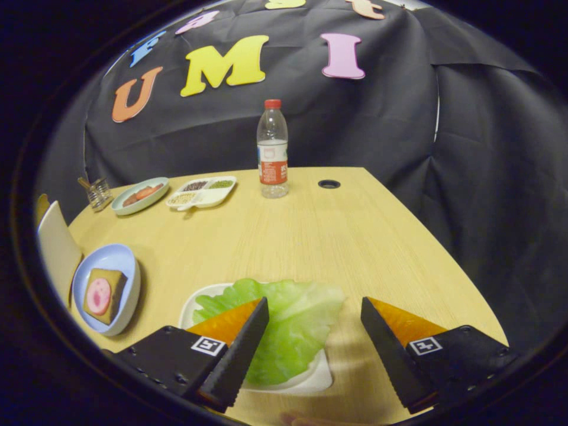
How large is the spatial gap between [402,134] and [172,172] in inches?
38.74

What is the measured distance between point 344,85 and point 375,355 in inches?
33.42

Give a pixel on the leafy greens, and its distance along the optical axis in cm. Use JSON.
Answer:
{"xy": [292, 320], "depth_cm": 14.5}

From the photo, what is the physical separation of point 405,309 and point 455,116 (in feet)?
2.548

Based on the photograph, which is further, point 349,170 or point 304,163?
point 304,163

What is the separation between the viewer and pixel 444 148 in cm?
50.2

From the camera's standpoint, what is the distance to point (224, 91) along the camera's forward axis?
55.8cm

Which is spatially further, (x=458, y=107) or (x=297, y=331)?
(x=458, y=107)

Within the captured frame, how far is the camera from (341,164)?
29.08 inches

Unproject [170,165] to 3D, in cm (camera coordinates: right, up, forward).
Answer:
(-50.7, 22.9, 69.1)

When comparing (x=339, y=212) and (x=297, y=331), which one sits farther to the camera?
(x=339, y=212)

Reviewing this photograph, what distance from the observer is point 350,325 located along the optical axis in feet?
0.477

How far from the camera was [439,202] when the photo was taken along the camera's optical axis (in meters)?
0.586

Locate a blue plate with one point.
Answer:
(115, 261)

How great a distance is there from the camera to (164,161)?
2.223 ft

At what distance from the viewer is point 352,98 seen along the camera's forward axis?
1.891ft

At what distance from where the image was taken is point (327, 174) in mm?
551

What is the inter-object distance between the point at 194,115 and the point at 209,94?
0.364 ft

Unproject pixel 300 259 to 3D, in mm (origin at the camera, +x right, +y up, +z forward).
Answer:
(21, -70, 243)
